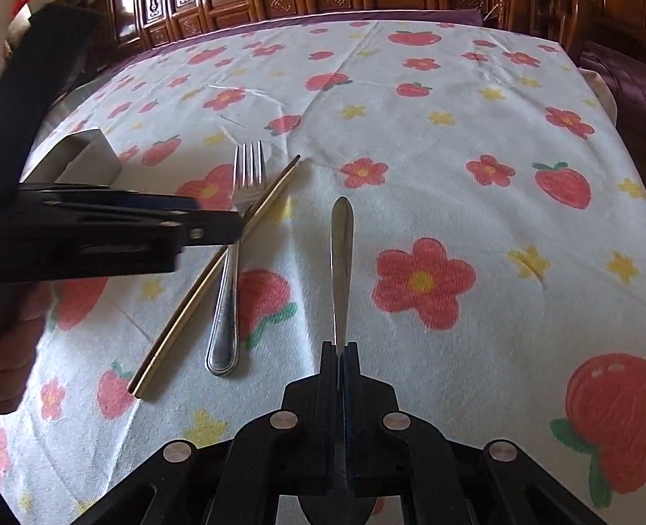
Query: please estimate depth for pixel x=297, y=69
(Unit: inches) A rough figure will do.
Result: Somewhere near 15 inches.
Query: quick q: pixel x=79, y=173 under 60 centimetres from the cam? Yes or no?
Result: yes
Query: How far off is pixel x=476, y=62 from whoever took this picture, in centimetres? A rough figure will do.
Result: I'd estimate 34 centimetres.
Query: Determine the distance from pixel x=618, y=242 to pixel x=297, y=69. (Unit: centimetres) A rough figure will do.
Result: Around 40 centimetres.
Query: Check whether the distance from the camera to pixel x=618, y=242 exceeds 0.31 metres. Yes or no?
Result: no
